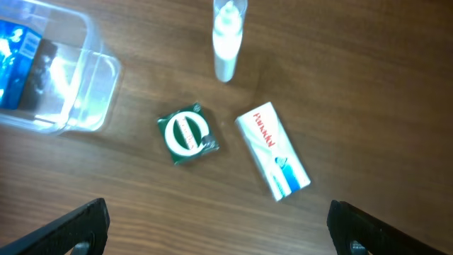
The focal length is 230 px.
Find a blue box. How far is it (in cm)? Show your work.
Location: (19, 39)
Edges: (20, 25), (20, 96)
Size in pixels = 96 − 25 = 71 px
Actual size ≈ 9.4 cm
Distance from the camera = focal length × actual size ÷ size in pixels = 230 × 9.4 ÷ 71 = 30.5 cm
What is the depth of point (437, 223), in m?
0.326
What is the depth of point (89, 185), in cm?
31.2
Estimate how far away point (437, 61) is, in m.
0.354
